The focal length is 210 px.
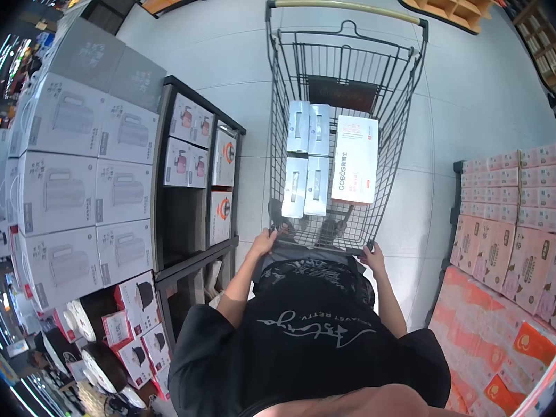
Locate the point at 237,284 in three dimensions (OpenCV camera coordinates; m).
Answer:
(-0.103, 0.191, 0.509)

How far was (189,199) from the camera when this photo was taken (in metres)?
1.06

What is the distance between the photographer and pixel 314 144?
73.4cm

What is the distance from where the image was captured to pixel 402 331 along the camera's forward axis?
392 mm

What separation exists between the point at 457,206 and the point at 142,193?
1.82m

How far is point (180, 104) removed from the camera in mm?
737

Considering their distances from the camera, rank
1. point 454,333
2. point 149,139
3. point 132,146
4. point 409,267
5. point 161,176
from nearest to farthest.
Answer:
point 132,146 < point 149,139 < point 161,176 < point 454,333 < point 409,267

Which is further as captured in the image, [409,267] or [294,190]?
[409,267]

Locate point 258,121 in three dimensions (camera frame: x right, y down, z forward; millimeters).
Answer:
(-141, -622, 1444)

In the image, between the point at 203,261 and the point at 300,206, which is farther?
the point at 203,261

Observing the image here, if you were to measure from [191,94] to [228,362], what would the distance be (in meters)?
0.97

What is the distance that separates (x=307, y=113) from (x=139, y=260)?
81.0cm

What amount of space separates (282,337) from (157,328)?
73.5 centimetres

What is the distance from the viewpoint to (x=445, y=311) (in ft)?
3.30

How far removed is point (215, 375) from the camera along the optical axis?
178 millimetres

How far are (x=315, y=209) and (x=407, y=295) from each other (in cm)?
124.8

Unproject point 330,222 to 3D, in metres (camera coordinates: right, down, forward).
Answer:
(0.356, 0.096, 1.436)

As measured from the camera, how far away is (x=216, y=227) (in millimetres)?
1203

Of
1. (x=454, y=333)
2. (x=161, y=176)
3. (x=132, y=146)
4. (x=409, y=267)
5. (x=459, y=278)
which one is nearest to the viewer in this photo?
(x=132, y=146)

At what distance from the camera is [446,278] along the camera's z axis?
110.2 centimetres

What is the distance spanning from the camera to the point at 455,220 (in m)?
1.14

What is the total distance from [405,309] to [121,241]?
1872 millimetres

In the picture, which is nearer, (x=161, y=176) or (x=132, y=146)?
(x=132, y=146)
